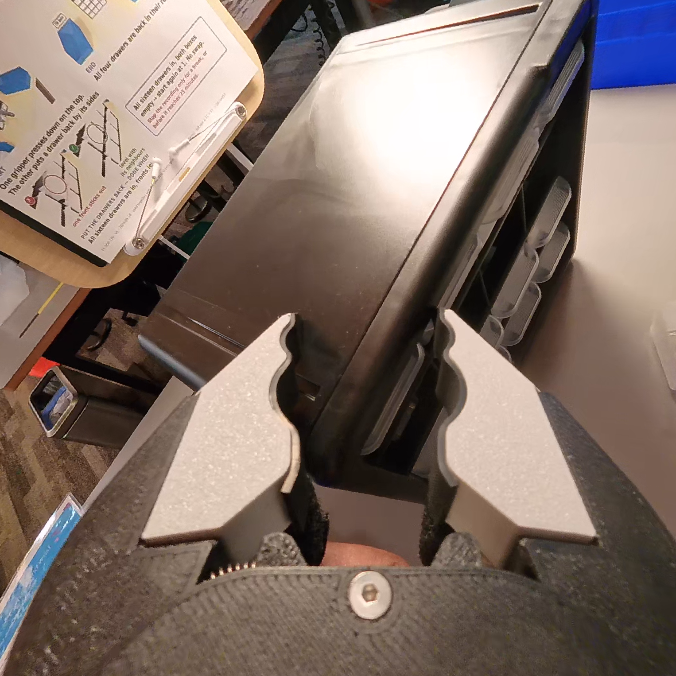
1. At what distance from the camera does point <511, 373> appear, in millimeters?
94 mm
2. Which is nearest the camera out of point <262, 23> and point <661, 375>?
Point <661, 375>
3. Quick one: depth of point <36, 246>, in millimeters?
380 mm
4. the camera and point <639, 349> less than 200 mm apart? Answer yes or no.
No
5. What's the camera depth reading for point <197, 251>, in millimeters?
221 mm
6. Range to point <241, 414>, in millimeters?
88 mm
